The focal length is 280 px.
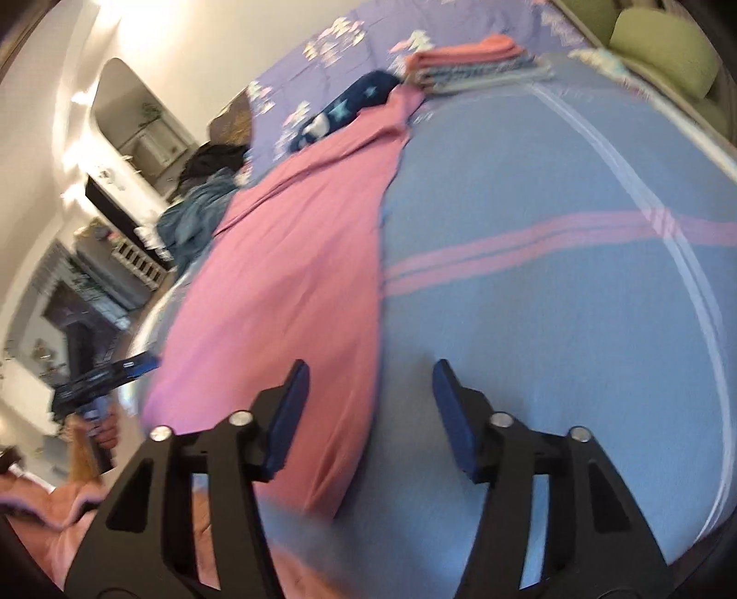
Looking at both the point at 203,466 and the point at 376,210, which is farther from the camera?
the point at 376,210

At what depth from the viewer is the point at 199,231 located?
1004 mm

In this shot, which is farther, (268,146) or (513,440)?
(268,146)

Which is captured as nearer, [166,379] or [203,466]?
[203,466]

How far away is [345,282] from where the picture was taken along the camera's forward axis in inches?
7.79

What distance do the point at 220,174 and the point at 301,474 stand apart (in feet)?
4.60

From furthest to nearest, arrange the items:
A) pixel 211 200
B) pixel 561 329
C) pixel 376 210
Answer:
pixel 211 200
pixel 376 210
pixel 561 329

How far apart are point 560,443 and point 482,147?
245 mm

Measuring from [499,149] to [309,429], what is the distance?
0.857 feet

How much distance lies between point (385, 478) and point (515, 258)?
5.15 inches

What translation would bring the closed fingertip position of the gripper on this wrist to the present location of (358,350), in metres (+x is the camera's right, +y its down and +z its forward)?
(-0.007, -0.003, 0.030)

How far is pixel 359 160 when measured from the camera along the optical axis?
0.32 meters

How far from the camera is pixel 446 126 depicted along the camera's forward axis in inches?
11.28

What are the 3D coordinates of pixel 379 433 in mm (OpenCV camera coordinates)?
(5, 68, 124)

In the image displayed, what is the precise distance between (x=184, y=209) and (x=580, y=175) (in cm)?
136.8

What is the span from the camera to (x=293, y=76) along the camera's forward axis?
105.6 cm

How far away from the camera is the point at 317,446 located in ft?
0.44

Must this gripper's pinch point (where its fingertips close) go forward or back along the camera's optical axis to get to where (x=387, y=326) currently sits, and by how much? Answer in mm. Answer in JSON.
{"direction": "forward", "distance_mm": 32}

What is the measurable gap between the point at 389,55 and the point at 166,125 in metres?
3.96

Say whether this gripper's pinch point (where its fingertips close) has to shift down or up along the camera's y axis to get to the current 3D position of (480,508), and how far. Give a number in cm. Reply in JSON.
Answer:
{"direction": "down", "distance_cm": 4.8}

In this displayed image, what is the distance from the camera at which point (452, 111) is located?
0.31 m

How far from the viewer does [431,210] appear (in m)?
0.20

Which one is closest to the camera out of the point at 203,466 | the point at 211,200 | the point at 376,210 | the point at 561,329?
the point at 203,466

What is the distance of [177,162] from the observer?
3109mm

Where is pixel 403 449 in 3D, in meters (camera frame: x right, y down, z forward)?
(0.016, 0.071, 0.113)

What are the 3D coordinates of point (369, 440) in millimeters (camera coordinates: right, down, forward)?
(0, 72, 124)

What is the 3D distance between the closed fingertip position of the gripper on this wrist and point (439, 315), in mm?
47
